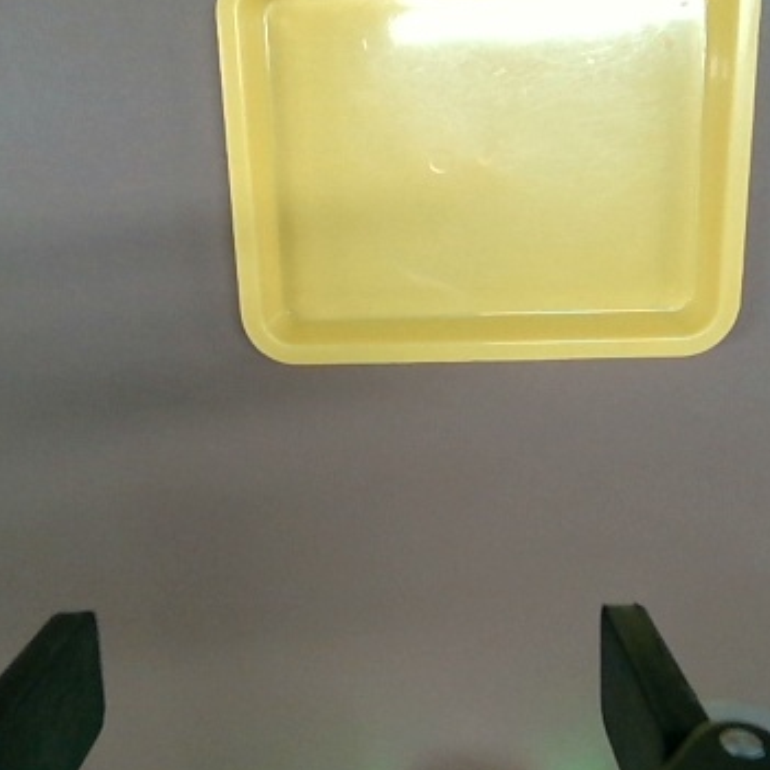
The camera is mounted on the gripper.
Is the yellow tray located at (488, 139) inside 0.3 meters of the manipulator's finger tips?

no

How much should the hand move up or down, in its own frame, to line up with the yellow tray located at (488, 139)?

0.127 meters up

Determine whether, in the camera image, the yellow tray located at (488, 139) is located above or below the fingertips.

above

